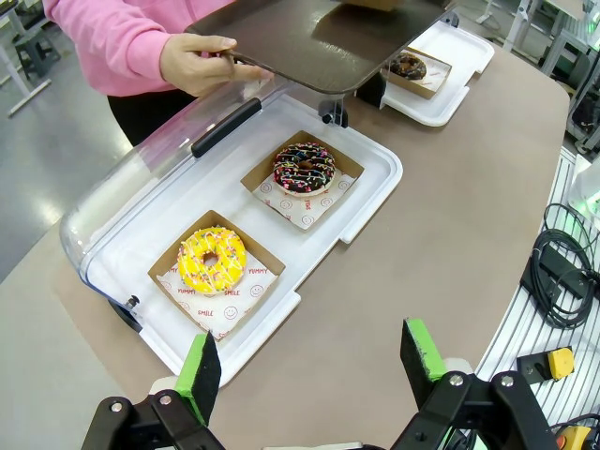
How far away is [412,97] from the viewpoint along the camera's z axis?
0.618 metres

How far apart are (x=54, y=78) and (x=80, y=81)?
41.3 centimetres

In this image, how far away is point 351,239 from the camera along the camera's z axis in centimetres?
45.9

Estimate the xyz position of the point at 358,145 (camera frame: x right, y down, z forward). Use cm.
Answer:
(9.8, -13.9, 54.5)

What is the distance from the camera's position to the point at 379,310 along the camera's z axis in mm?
438

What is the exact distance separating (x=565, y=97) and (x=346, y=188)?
766 mm

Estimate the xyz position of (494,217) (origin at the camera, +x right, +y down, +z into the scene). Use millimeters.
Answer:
(327, -21, 505)

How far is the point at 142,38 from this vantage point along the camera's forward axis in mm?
394

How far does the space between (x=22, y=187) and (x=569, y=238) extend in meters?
2.655

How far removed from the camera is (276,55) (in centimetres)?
37.9

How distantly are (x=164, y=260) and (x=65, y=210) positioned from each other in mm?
1588

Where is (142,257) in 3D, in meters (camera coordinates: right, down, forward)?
(-0.233, 0.041, 0.468)

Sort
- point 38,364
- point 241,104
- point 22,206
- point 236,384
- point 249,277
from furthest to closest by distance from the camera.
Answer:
point 22,206
point 38,364
point 249,277
point 236,384
point 241,104

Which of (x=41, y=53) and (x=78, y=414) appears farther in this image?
(x=41, y=53)

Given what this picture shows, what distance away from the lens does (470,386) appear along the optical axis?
0.285 ft

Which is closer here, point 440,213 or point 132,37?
point 132,37

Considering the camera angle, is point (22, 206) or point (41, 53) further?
point (41, 53)

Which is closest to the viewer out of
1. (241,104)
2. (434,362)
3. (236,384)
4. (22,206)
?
(434,362)

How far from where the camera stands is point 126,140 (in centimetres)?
180.6

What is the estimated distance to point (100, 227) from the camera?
296 millimetres

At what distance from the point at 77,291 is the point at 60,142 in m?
1.982

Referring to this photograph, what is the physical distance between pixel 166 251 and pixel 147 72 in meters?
0.257

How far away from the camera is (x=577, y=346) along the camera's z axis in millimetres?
527
